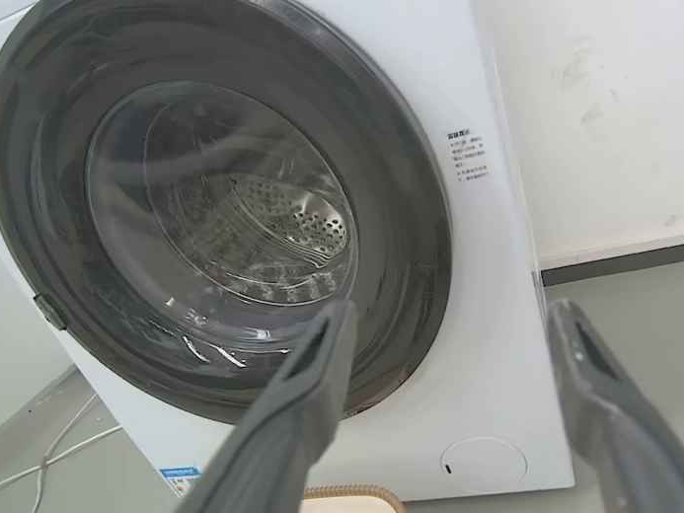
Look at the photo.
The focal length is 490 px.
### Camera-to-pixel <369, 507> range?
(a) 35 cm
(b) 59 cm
b

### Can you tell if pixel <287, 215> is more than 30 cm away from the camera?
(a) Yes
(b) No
a

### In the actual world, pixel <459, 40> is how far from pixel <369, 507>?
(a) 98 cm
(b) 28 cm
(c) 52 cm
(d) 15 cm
c

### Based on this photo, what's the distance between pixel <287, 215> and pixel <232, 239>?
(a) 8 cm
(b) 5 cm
a

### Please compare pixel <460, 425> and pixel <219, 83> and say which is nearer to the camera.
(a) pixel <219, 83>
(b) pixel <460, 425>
a

